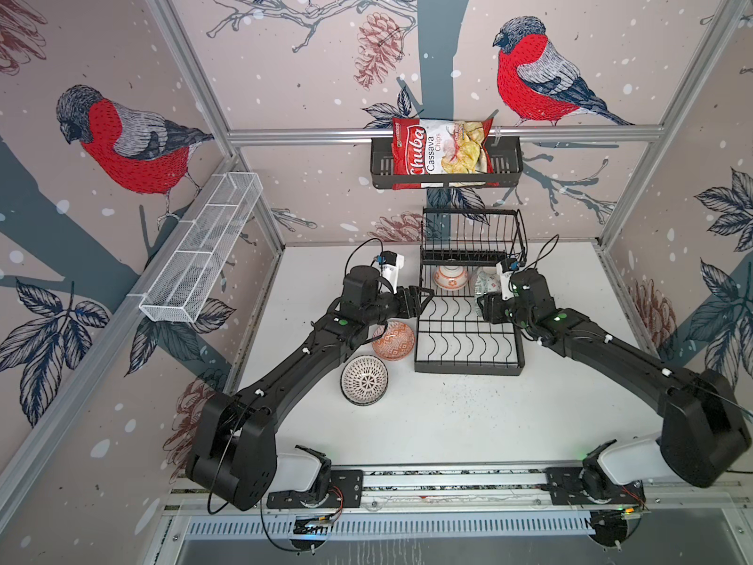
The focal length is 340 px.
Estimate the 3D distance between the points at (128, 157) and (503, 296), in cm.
80.9
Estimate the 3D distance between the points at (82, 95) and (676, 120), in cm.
128.1
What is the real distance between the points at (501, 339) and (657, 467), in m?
0.481
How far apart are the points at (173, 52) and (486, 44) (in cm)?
71.4
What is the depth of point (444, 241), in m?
1.193
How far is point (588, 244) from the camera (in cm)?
123.9
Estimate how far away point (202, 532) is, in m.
0.706
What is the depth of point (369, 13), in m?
0.767
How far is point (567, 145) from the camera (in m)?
1.000
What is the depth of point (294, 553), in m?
0.680
